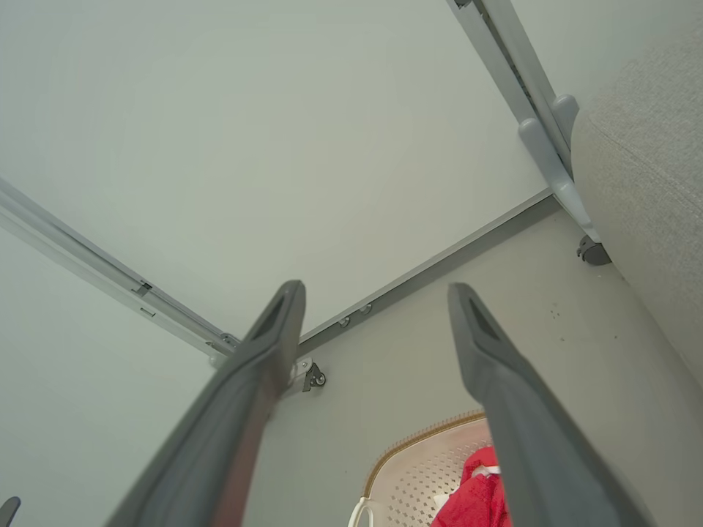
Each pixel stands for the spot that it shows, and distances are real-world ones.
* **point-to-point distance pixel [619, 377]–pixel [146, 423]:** 35.1 in
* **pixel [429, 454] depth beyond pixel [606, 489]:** 17.4 in
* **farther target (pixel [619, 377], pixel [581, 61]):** pixel [581, 61]
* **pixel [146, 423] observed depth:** 30.6 in
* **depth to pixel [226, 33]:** 24.5 in
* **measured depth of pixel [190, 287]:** 38.7 in
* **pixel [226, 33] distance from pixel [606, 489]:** 30.0 in
